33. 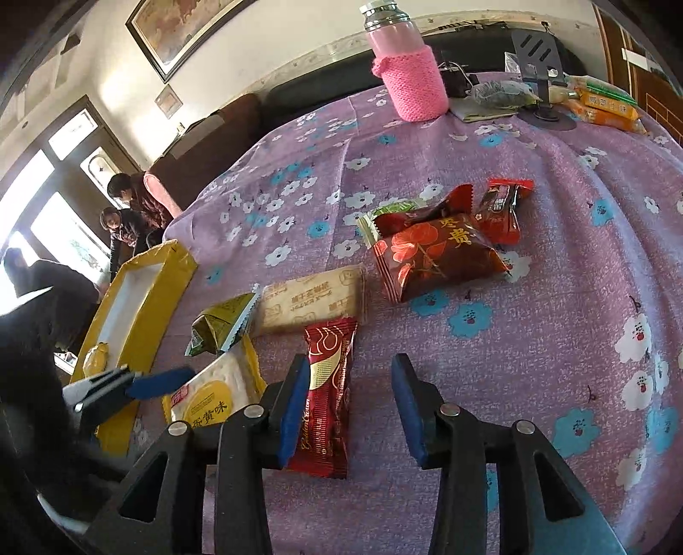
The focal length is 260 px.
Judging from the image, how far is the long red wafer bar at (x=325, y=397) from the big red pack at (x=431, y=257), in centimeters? about 8.6 cm
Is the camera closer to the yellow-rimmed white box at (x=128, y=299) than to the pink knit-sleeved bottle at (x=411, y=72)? no
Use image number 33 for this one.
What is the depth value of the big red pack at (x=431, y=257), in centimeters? about 12.3 cm
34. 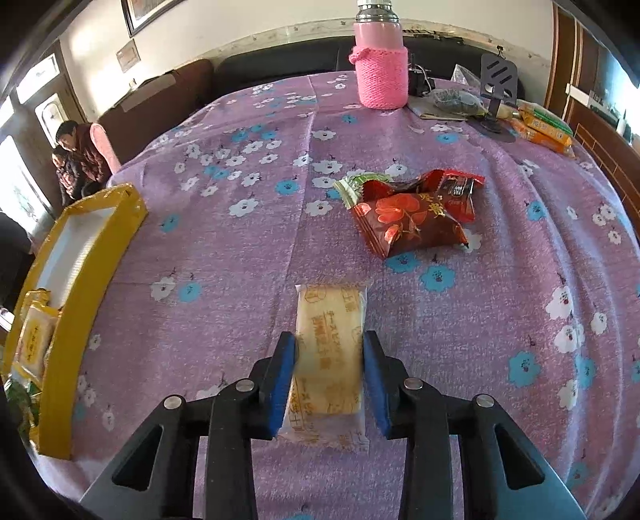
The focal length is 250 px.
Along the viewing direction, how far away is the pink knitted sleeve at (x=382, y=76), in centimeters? about 25.1 cm
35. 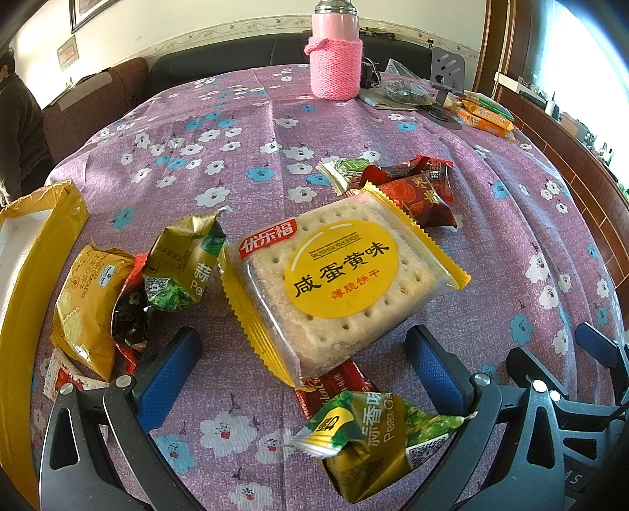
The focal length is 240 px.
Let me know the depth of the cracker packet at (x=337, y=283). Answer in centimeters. about 9.5 cm
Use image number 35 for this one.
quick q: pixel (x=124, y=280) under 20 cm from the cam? yes
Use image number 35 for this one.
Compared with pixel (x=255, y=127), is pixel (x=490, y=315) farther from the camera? no
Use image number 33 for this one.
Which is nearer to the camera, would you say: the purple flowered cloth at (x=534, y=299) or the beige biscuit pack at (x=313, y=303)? the purple flowered cloth
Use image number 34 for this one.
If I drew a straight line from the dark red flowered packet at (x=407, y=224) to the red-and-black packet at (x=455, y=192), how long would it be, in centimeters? about 7.2 cm
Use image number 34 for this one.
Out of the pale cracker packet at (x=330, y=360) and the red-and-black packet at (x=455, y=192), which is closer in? the pale cracker packet
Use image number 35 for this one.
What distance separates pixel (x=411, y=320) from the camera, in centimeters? about 11.6 cm
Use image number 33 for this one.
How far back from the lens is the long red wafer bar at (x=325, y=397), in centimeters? about 12.3 cm
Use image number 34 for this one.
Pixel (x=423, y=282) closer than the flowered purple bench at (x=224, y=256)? yes
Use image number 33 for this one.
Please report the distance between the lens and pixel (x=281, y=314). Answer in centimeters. about 16.9 cm
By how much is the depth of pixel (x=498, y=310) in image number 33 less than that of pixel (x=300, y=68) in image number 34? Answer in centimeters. 89.2 cm
